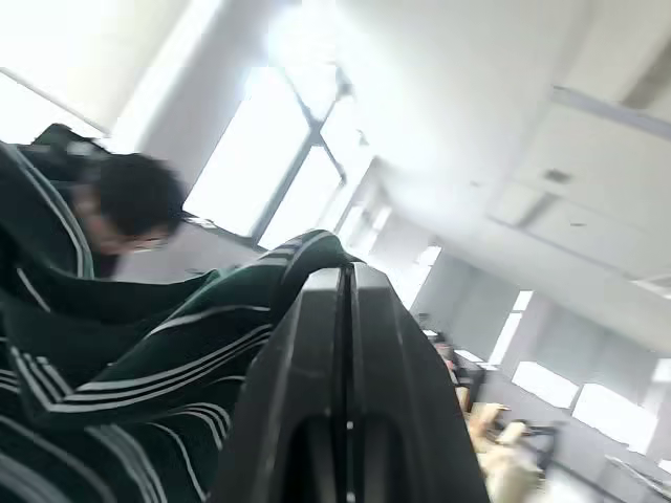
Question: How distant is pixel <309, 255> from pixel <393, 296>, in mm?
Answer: Estimated: 33 millimetres.

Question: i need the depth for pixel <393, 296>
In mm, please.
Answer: I'd say 73 millimetres.

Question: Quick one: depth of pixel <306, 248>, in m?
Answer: It's about 0.10 metres away.

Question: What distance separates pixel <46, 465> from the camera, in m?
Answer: I'd estimate 0.13 metres.

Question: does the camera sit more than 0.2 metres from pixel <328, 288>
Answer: No

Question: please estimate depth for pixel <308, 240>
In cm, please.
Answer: Somewhere near 10 centimetres.

